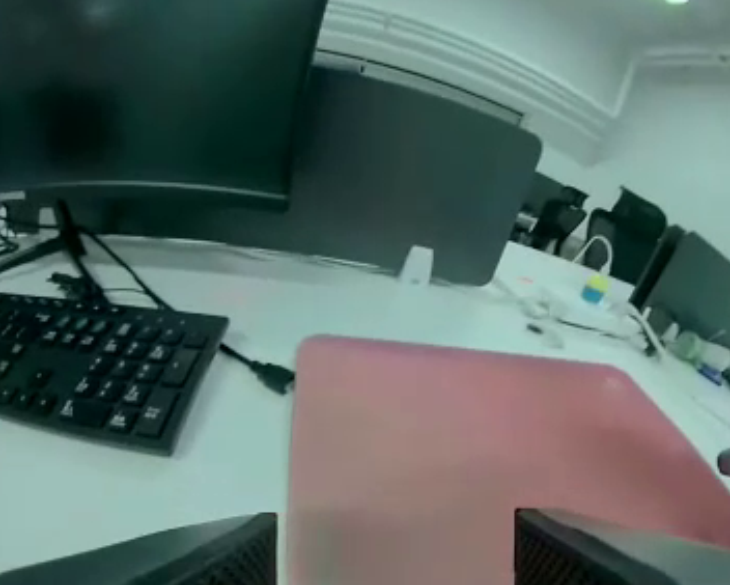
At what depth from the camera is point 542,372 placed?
313mm

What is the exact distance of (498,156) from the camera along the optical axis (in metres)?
0.395

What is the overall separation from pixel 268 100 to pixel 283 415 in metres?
0.254

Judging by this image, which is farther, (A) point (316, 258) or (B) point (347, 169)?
(A) point (316, 258)

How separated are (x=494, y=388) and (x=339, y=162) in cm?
32.0

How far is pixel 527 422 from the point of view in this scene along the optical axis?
23.3cm

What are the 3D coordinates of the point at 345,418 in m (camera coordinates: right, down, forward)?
(-0.015, 0.087, 0.209)

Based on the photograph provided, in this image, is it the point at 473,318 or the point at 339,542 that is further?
the point at 473,318

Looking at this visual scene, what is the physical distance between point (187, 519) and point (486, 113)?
1.601 ft

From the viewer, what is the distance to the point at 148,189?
272 mm

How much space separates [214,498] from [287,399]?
89 millimetres

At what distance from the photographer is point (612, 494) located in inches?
6.58

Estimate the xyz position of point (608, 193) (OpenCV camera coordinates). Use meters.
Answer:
(2.543, -1.182, 2.824)

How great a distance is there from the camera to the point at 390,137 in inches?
15.04

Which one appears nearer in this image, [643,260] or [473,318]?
[473,318]

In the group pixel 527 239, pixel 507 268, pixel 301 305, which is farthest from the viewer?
pixel 527 239

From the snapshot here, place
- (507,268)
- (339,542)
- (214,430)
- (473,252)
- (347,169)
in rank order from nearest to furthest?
(339,542) < (214,430) < (347,169) < (473,252) < (507,268)

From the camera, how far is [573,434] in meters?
0.226

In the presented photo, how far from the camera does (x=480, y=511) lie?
152 mm

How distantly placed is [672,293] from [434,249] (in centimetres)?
55.2

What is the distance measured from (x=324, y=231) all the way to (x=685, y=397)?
61.6 centimetres

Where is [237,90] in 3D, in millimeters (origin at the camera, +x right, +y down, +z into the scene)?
(-107, -171, 246)

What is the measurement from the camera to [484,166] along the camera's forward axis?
15.78 inches
